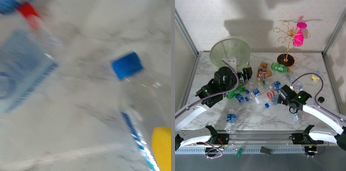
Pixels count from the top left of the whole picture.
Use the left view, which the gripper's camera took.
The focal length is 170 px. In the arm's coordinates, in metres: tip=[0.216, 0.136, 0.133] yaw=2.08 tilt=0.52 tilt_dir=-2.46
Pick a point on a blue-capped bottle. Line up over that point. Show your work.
Blue-capped bottle: pixel (127, 64)
Where the gripper would land: (80, 106)
Gap right in the picture ≈ 0.051 m
Gap up in the picture ≈ 0.049 m
Picture right, in the arm's axes = (cos(yaw), sin(yaw)) = (cos(2.08), sin(2.08)) = (-0.487, 0.873)
Picture up, in the arm's axes = (-sin(yaw), cos(yaw)) = (-0.873, -0.487)
Move = gap right × picture right + gap up × picture up = 0.051 × (-0.487, 0.873) + 0.049 × (-0.873, -0.487) = (-0.068, 0.021) m
New position = tip + move = (0.216, 0.136) + (-0.068, 0.021) = (0.148, 0.157) m
Distance to move = √((-0.068)² + 0.021²) = 0.071 m
Lined up before moving (within 0.02 m)? 0.071 ≥ 0.02, so no
